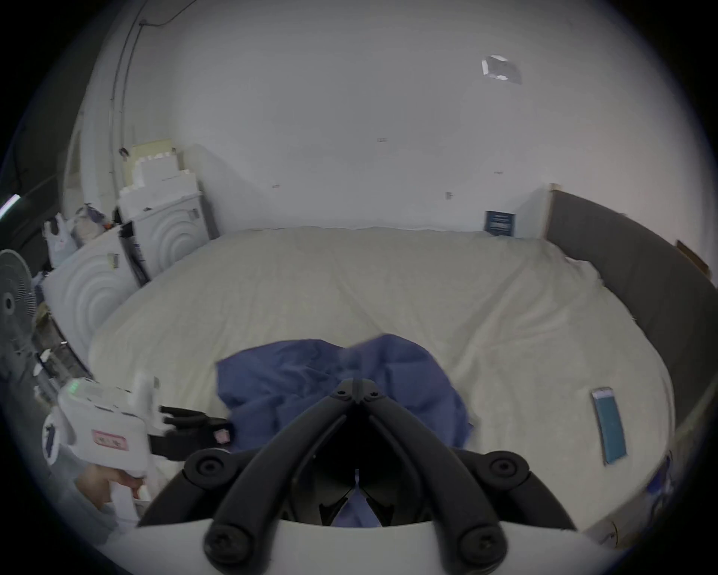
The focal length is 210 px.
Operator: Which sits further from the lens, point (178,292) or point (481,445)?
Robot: Point (178,292).
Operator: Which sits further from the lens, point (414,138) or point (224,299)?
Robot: Point (414,138).
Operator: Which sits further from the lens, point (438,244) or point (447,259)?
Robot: Point (438,244).
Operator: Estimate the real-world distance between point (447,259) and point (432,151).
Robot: 62.5 centimeters.
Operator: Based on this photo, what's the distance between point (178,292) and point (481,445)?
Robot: 96.0 centimeters.
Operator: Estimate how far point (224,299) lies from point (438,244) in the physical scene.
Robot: 80.1 centimeters.
